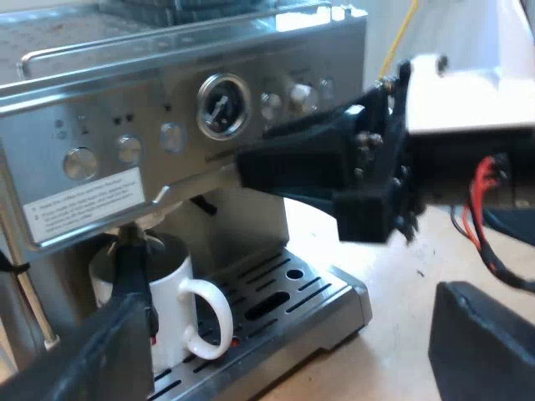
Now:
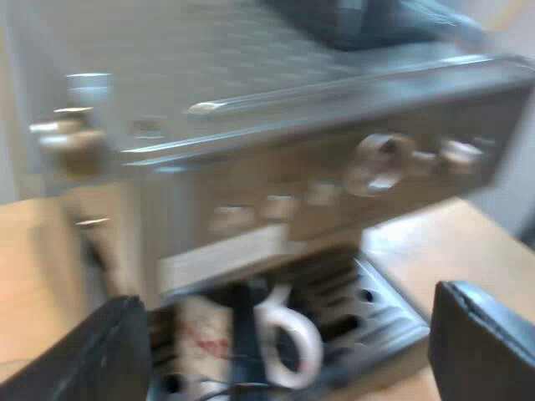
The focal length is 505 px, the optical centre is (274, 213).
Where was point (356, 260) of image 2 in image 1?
[284, 247]
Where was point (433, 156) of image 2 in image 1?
[278, 98]
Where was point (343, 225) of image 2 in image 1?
[209, 170]
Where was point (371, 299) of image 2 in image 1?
[299, 276]
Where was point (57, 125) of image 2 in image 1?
out of view
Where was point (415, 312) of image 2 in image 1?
[344, 277]
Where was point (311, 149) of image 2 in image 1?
[142, 91]
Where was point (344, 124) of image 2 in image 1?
[167, 65]
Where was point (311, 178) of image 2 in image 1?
[153, 120]
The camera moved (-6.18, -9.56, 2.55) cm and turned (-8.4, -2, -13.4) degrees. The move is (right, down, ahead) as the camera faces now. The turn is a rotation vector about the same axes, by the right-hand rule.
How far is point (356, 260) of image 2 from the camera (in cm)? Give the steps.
Match in image 1: (284, 247)
Lens distortion: small
Without the rotation = (284, 247) rotated by (8.4, 2, 13.4) degrees = (302, 177)
Parallax in y = 177 - 260 = -83 px
Pixels from centre = 177 - 213 = -36 px
Depth = (focal length * move down - pixels from centre * move ahead) / parallax = (505 * (-9.56) - (-36) * 2.55) / (-83) = (-4827.8 - (-91.8)) / (-83) = -4736 / (-83) = 57.1 cm
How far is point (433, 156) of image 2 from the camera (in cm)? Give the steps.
Match in image 1: (278, 98)
Lens distortion: small
Without the rotation = (278, 98) rotated by (8.4, 2, 13.4) degrees = (333, 24)
Parallax in y = 24 - 156 = -132 px
Pixels from centre = 24 - 213 = -189 px
Depth = (focal length * move down - pixels from centre * move ahead) / parallax = (505 * (-9.56) - (-189) * 2.55) / (-132) = (-4827.8 - (-481.95)) / (-132) = -4345.85 / (-132) = 32.9 cm
